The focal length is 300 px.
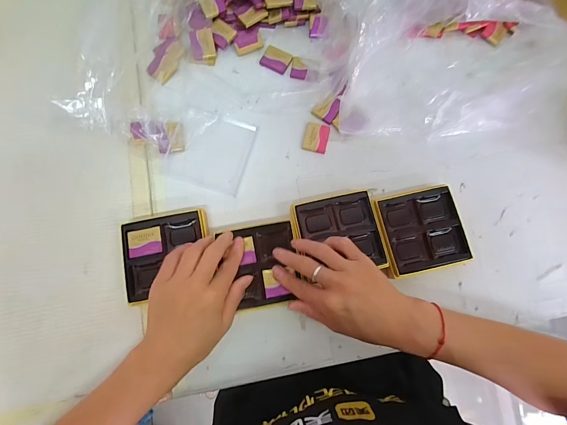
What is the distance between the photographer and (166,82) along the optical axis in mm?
428

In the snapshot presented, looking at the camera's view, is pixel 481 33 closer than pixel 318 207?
No

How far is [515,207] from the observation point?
398 millimetres

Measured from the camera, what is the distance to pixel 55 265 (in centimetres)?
37.1

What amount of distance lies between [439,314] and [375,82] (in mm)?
306

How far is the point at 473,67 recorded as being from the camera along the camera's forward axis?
44.3 cm

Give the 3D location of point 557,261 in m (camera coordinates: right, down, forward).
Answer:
(0.346, 0.062, 0.384)

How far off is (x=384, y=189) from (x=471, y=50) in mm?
257

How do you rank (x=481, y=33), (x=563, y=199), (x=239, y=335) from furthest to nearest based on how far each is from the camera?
(x=481, y=33) > (x=563, y=199) > (x=239, y=335)

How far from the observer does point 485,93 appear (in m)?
0.428

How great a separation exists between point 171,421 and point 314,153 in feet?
3.543

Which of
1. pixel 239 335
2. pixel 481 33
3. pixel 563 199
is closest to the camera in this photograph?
pixel 239 335

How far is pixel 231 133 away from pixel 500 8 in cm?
35.0

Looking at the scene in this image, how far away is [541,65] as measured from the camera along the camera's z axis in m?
0.430

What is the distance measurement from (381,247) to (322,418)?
0.187 metres

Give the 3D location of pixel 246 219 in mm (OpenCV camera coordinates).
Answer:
(-48, 9, 391)

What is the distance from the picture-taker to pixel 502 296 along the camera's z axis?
378 mm

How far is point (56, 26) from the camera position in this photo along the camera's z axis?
1.328ft

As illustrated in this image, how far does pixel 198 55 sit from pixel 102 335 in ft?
1.268

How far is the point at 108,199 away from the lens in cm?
38.7

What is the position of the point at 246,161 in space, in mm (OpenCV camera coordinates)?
(-50, -68, 406)

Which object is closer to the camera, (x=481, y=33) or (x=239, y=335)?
(x=239, y=335)

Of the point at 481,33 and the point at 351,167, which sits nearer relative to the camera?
the point at 351,167
